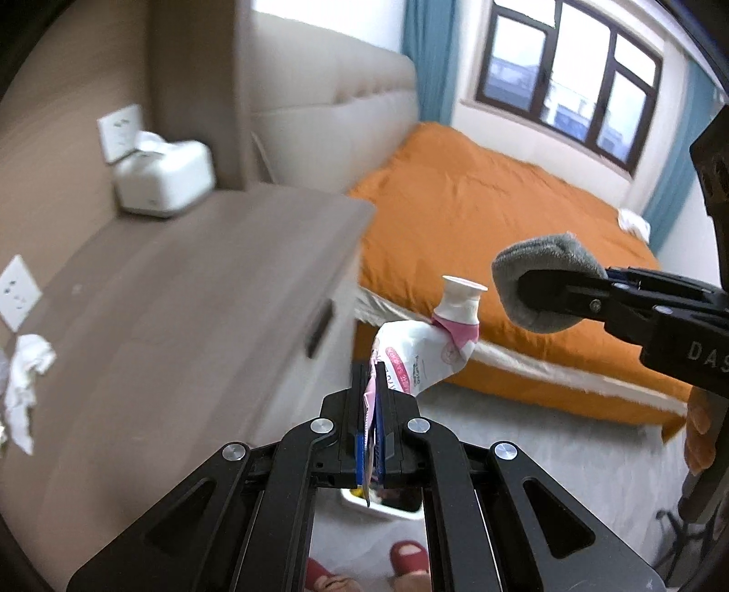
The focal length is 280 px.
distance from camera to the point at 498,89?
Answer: 154.0 cm.
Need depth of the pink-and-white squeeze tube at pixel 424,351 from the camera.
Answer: 15.5 cm.
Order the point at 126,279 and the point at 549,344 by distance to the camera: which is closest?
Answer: The point at 126,279.
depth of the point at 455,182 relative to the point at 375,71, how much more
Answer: 30.2 cm.
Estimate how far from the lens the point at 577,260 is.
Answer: 8.8 cm.
